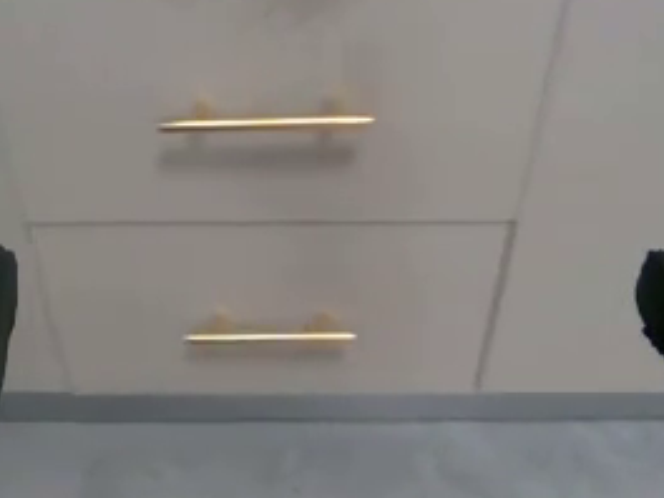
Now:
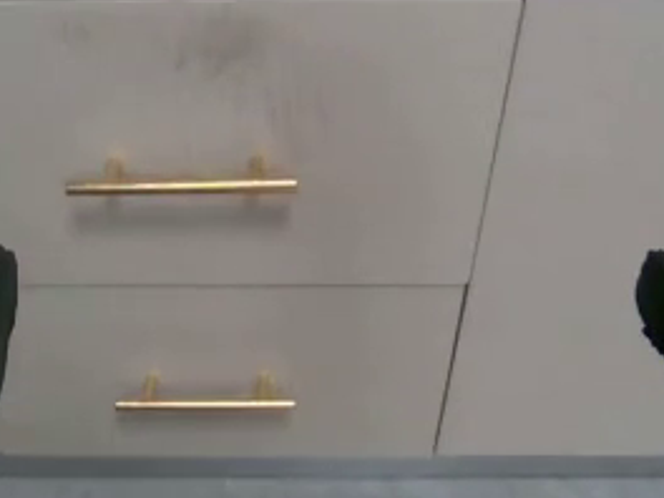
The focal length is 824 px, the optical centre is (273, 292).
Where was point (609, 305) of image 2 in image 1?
[641, 247]
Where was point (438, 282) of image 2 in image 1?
[487, 219]
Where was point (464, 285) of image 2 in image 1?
[510, 221]
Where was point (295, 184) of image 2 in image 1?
[365, 121]
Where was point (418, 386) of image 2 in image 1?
[461, 328]
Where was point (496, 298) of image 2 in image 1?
[538, 239]
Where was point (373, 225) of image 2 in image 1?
[430, 166]
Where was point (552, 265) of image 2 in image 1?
[590, 207]
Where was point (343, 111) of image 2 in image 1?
[410, 56]
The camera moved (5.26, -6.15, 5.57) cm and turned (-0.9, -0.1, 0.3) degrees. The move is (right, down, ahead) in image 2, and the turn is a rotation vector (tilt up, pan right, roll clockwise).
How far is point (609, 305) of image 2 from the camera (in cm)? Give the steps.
Same point in image 1: (641, 247)
Lens distortion: small
With the camera's turn undone = (641, 247) rotated by (0.9, 0.1, -0.3) degrees = (643, 232)
Parallax in y = 232 - 305 = -73 px
Pixels from centre = 232 - 292 = -60 px
Depth = (focal length * move down - pixels from centre * move ahead) / parallax = (824 * (-6.15) - (-60) * 5.57) / (-73) = (-5067.6 - (-334.2)) / (-73) = -4733.4 / (-73) = 64.8 cm
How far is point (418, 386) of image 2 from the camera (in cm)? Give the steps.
Same point in image 1: (461, 328)
Lens distortion: small
With the camera's turn undone = (461, 328) rotated by (0.9, 0.1, -0.3) degrees = (463, 314)
Parallax in y = 314 - 386 = -72 px
Pixels from centre = 314 - 292 = 22 px
Depth = (focal length * move down - pixels from centre * move ahead) / parallax = (824 * (-6.15) - 22 * 5.57) / (-72) = (-5067.6 - 122.54) / (-72) = -5190.14 / (-72) = 72.1 cm
